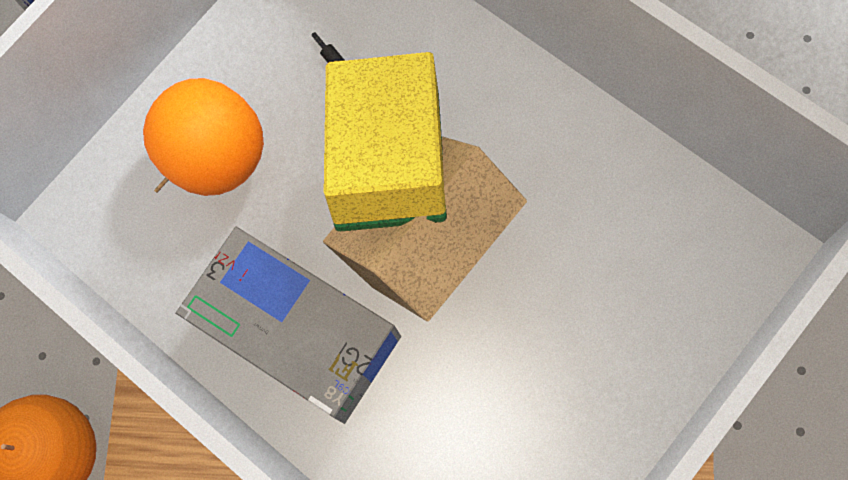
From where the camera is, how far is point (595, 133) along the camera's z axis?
617 mm

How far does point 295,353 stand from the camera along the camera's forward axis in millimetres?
561

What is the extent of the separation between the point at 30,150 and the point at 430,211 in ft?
0.807

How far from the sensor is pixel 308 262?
61.2 centimetres

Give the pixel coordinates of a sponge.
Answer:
(383, 142)

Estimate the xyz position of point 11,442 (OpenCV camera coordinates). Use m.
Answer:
(-0.215, 0.106, 0.544)

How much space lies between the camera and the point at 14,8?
2.226ft

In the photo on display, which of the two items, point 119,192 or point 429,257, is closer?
point 429,257

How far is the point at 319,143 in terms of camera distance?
0.631 meters

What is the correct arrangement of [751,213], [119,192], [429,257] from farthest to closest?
[119,192] > [751,213] > [429,257]

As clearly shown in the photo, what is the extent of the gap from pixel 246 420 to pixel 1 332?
0.528 feet

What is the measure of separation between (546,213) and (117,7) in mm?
270

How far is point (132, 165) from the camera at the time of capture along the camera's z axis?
638mm

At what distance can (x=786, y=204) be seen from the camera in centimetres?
57.9

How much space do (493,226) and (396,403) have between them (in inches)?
4.60

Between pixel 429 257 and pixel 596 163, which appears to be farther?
pixel 596 163

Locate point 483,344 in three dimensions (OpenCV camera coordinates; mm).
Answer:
(34, 59, 590)

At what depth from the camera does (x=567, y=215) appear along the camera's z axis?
0.605m
